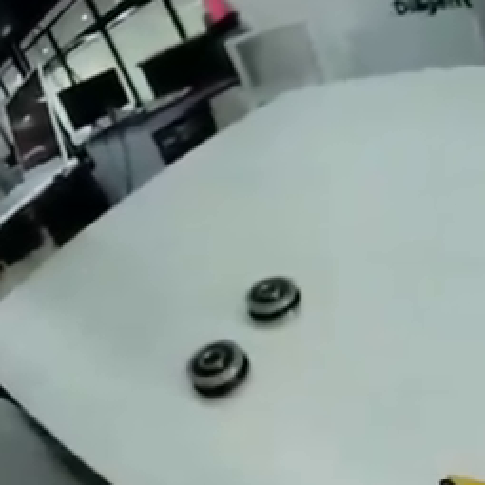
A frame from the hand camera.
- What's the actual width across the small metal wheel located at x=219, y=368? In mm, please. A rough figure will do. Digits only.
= 42
